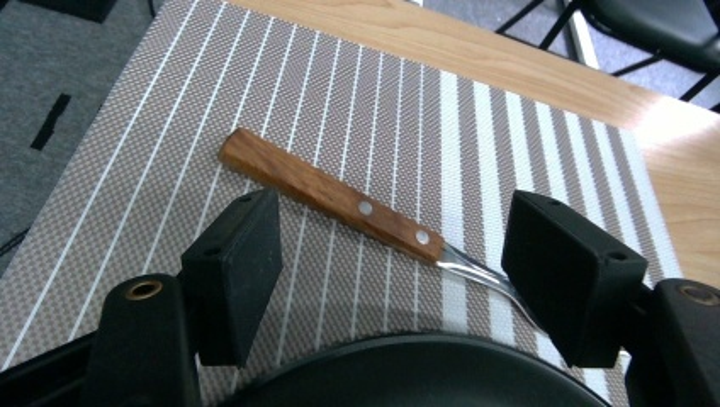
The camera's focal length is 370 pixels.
The brown riveted wooden handle at pixel (250,155) measures 15 millimeters across.
As far as I can tell, the brown riveted wooden handle at pixel (250,155) is 149 millimeters from the camera.
From the viewpoint of this photo, the placemat at pixel (430,139) is 195 millimeters away.
The overall length of the brown riveted wooden handle at pixel (250,155) works out to 98 millimeters.
